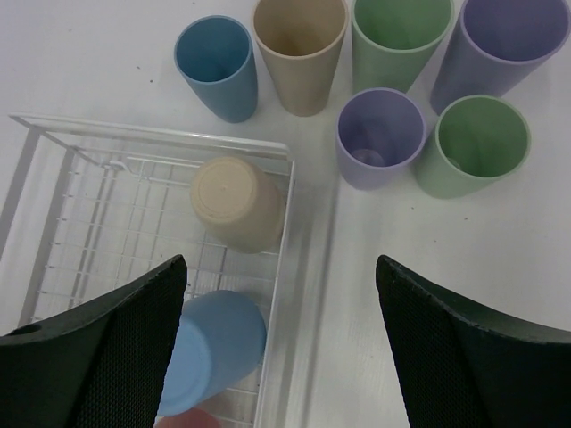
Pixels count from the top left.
For the surface at x=274, y=319 versus the surface at x=119, y=194, closer to the camera is the surface at x=274, y=319.
Seen from the camera, the surface at x=286, y=130 lies at a depth of 42.4 cm.
The picture puts the surface at x=376, y=393 at a depth of 35.1 cm.
